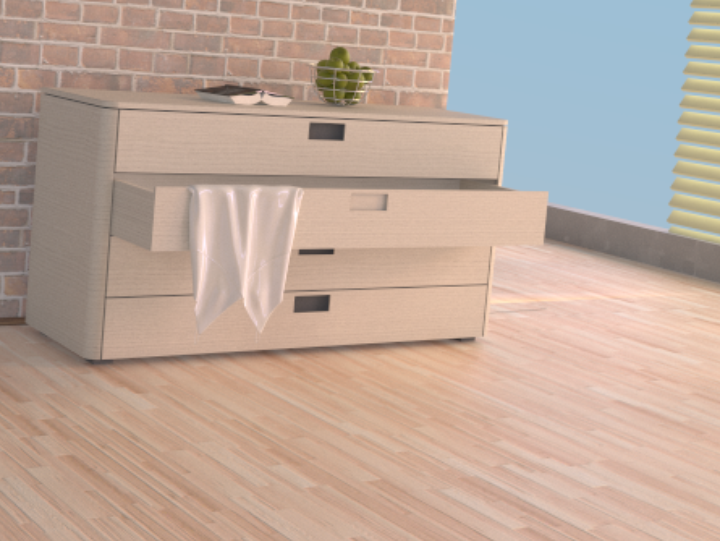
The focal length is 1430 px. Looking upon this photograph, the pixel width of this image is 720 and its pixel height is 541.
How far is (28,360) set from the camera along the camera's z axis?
3327 mm

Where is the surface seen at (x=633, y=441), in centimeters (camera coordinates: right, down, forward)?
(59, 36, 311)

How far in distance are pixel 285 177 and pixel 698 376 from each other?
1196 millimetres

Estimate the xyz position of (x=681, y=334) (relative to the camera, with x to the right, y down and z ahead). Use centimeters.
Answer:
(96, 19, 432)

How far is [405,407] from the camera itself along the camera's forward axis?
3.22m

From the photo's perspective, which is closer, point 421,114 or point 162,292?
point 162,292

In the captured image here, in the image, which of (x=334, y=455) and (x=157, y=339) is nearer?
(x=334, y=455)

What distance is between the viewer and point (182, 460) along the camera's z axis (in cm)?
270

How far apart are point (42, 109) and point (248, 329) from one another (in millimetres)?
740

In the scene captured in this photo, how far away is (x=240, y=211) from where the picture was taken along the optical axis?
3183mm

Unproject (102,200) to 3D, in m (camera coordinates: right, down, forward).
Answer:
(-0.58, -0.16, 3.25)

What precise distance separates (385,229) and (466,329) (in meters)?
0.58

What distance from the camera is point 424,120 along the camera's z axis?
3695 mm

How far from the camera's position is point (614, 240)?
5.81 m

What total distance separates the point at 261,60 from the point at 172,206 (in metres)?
0.93

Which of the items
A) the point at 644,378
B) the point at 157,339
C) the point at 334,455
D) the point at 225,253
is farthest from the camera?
the point at 644,378

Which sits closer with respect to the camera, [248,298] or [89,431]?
[89,431]

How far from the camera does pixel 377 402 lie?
324 centimetres

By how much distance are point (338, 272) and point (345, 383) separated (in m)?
0.36

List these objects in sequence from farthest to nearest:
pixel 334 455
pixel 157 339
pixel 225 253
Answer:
pixel 157 339
pixel 225 253
pixel 334 455

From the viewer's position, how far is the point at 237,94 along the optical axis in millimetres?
3479

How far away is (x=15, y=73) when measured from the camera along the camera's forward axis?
354 cm

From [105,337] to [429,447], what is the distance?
0.84 meters
